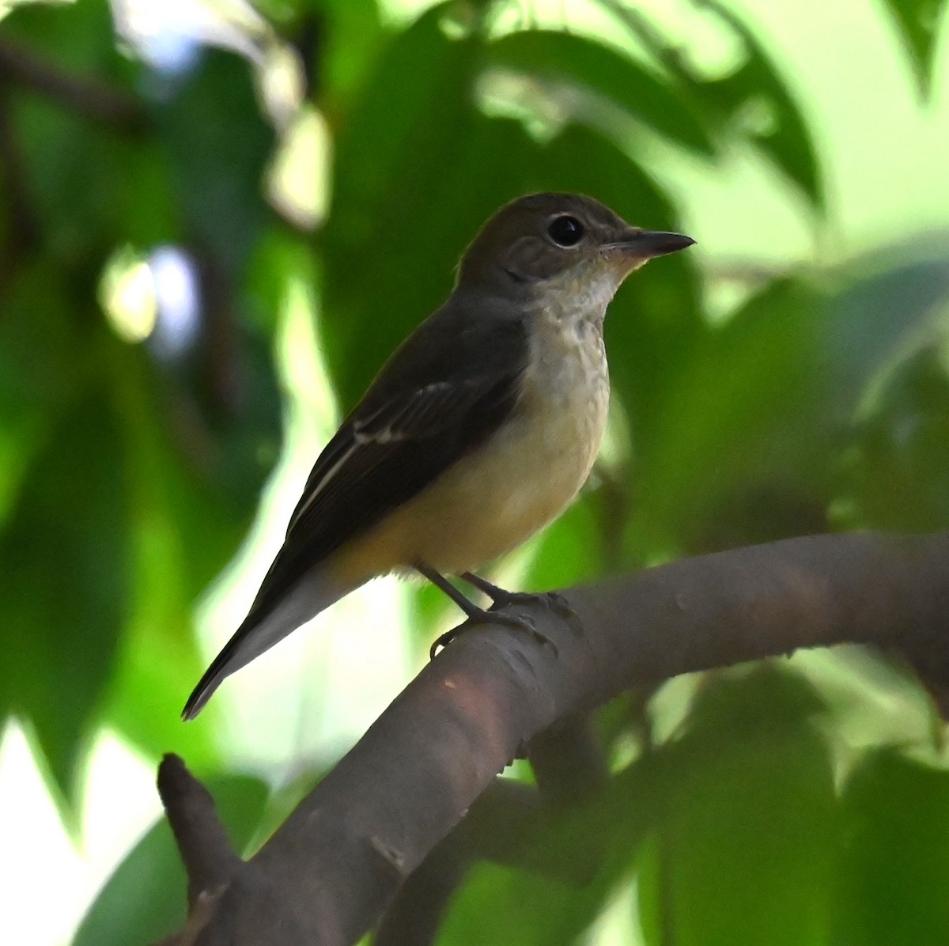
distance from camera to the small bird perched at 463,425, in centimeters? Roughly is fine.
33 centimeters

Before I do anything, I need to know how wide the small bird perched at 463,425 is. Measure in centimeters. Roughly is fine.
4 centimeters

